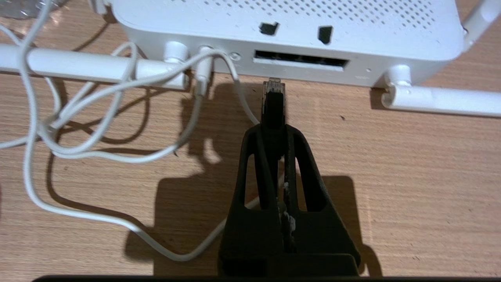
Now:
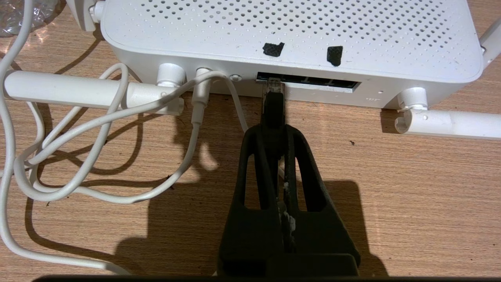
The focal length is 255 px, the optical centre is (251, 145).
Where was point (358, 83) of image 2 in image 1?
[348, 61]
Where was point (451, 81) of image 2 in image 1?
[432, 59]
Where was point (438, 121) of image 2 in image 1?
[419, 95]
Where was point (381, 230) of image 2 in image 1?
[368, 196]
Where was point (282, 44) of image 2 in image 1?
[277, 24]
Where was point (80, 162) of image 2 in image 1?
[93, 131]
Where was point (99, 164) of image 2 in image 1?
[110, 134]
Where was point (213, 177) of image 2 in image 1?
[215, 147]
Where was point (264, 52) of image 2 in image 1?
[261, 31]
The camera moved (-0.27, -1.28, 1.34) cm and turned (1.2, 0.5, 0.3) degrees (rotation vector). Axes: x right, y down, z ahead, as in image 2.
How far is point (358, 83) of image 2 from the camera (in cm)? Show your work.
Same point in image 1: (348, 61)
Lens distortion: small
Corrected for the turn = (348, 61) rotated by (-1.2, -0.5, -0.3) degrees = (344, 67)
Parallax in y = 67 − 83 = -16 px
Pixels from centre = 67 − 145 = -78 px
Depth = (focal length × move down − pixels from centre × move ahead) / parallax = (255 × (-1.28) − (-78) × 1.34) / (-16) = (-326.4 − (-104.52)) / (-16) = -221.88 / (-16) = 13.9 cm
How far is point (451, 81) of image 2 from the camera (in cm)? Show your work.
Same point in image 1: (432, 59)
Lens distortion: small
Corrected for the turn = (432, 59) rotated by (-1.2, -0.5, -0.3) degrees = (427, 64)
Parallax in x = 427 − 451 = -24 px
Pixels from centre = 427 − 251 = 176 px
Depth = (focal length × move right − pixels from centre × move ahead) / parallax = (255 × (-0.27) − 176 × 1.34) / (-24) = (-68.85 − 235.84) / (-24) = -304.69 / (-24) = 12.7 cm
